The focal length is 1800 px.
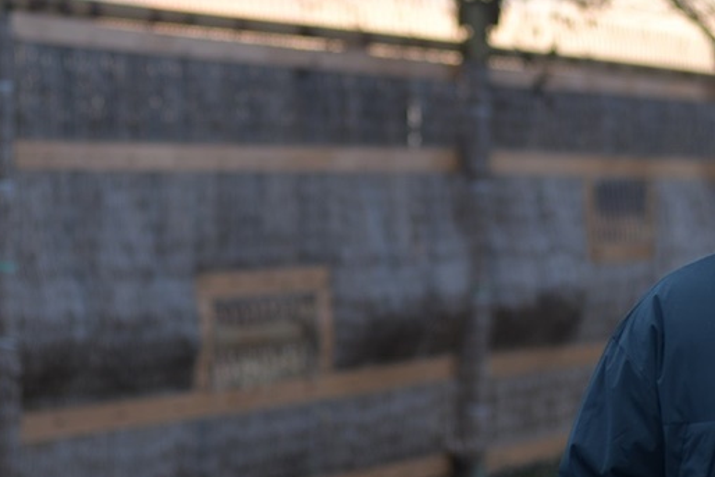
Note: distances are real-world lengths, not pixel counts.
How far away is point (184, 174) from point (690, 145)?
4.04m

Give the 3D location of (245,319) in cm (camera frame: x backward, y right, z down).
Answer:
(-642, -40, 28)

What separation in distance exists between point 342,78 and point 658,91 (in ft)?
8.96

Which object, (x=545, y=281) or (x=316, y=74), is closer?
(x=316, y=74)

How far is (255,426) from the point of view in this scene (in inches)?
255

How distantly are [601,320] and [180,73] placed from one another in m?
3.14

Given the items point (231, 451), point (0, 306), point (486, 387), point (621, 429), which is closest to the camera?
point (621, 429)

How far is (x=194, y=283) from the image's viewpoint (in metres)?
6.17

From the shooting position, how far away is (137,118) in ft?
19.5

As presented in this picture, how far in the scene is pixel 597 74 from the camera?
28.1 feet

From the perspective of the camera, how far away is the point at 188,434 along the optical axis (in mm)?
6163

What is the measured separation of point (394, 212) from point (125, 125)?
1.53m

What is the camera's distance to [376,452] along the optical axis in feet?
23.3

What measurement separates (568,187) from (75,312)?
3235mm

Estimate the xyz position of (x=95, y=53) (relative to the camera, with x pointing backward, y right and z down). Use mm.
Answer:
(-5777, -844, -595)

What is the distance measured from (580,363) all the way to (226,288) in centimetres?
263

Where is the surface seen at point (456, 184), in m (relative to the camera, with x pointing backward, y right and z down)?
(-7.51, 0.41, -0.23)

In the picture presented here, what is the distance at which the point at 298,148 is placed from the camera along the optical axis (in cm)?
664

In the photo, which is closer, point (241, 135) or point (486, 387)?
point (241, 135)

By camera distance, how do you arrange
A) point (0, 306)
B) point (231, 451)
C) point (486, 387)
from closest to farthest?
point (0, 306) → point (231, 451) → point (486, 387)

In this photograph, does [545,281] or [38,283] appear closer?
[38,283]

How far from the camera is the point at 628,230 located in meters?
8.82

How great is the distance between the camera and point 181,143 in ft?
20.1
